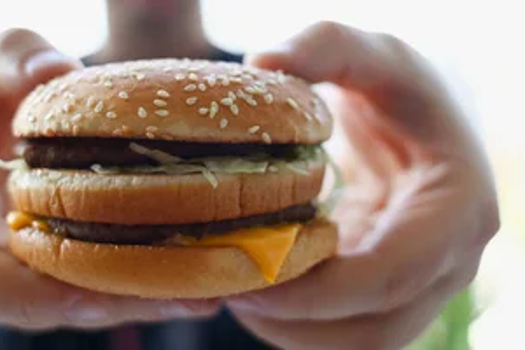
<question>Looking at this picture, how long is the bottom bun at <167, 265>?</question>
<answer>roughly 0.100 meters</answer>
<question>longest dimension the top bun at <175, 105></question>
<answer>roughly 0.096 meters</answer>
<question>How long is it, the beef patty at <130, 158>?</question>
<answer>roughly 0.089 meters</answer>
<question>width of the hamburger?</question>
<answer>roughly 0.099 meters</answer>
